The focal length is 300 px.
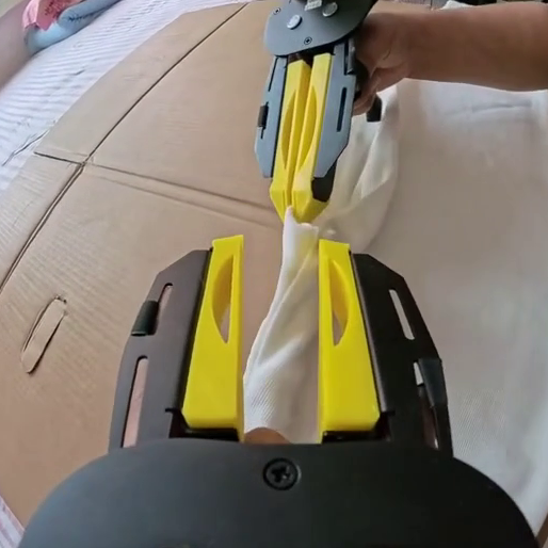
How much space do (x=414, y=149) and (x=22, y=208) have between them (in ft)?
2.781

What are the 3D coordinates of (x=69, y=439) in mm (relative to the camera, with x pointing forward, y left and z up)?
(332, 282, -240)

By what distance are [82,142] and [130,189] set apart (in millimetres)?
307

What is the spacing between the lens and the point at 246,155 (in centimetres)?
46.4

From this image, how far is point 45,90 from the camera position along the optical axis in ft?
3.413

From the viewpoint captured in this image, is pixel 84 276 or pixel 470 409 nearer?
pixel 470 409

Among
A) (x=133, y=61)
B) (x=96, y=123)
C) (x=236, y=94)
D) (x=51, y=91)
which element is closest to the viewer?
(x=236, y=94)

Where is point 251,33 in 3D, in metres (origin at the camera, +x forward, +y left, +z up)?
(0.678, 0.065, 0.677)

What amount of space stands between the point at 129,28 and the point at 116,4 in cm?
107.3

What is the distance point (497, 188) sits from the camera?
1.103 feet

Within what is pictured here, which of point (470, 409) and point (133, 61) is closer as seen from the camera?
point (470, 409)

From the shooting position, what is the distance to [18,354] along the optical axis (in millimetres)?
408

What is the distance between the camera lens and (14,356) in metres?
0.408

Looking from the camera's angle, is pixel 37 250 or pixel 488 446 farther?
pixel 37 250

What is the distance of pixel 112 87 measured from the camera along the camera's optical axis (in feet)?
2.351

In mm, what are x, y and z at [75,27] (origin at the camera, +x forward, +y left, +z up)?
(1435, 1499, 1785)

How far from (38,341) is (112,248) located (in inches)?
8.16

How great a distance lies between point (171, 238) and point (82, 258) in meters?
0.180

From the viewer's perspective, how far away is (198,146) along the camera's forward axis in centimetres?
50.0

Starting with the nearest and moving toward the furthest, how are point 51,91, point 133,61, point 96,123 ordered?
point 96,123 < point 133,61 < point 51,91

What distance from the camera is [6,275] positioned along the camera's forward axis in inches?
19.44

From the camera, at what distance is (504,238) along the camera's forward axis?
30.7 centimetres

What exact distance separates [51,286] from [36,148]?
1.860ft
